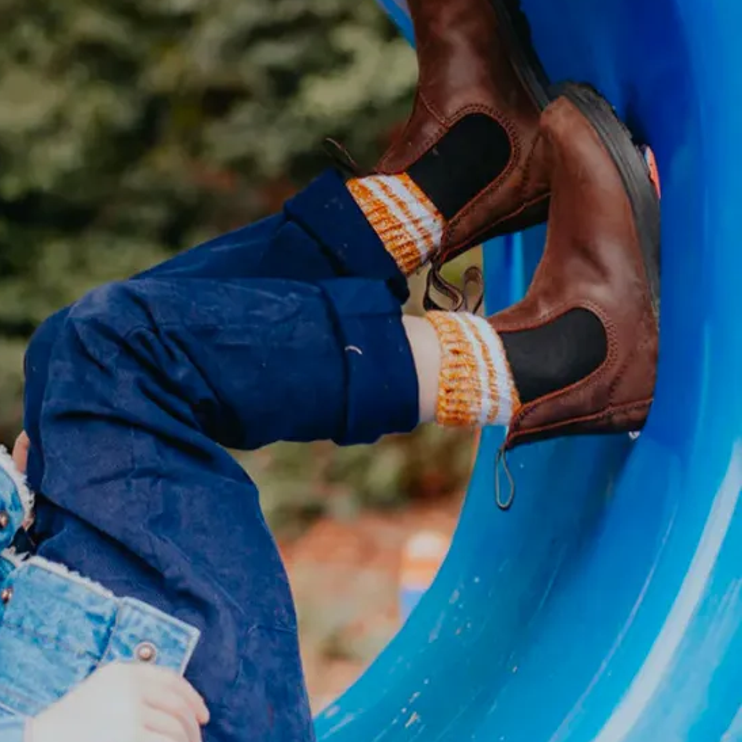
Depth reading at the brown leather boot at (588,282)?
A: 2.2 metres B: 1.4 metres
B
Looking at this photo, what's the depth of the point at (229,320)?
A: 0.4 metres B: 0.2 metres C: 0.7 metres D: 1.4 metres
D
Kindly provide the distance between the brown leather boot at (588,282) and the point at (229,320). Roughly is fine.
0.2 metres
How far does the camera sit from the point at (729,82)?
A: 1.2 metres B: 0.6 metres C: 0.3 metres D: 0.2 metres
A
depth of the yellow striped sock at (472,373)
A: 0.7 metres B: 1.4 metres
B
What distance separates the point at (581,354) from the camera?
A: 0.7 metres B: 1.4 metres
B
